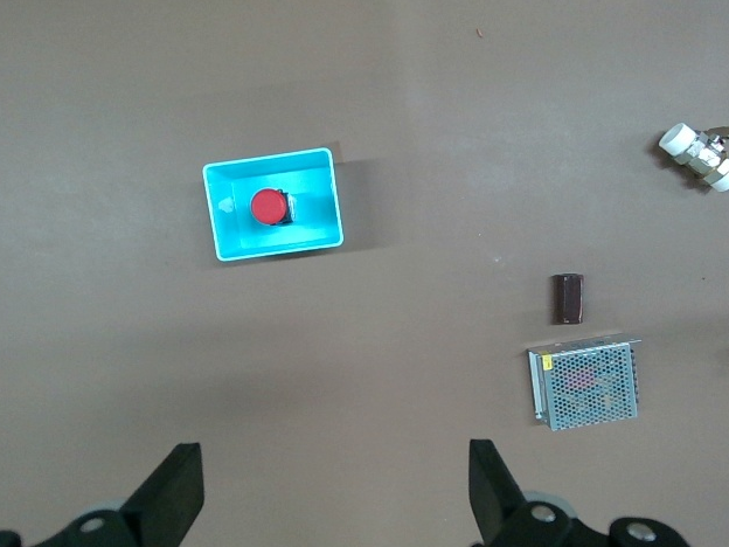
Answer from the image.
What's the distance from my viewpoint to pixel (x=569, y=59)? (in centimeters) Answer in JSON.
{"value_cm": 55.3}
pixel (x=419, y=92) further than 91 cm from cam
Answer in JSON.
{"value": false}
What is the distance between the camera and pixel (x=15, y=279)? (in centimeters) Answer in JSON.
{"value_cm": 58.8}
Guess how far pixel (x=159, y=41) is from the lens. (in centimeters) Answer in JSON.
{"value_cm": 55.9}
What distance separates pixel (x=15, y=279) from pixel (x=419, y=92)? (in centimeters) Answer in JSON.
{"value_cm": 57.3}
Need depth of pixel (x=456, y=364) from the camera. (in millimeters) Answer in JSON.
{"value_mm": 589}
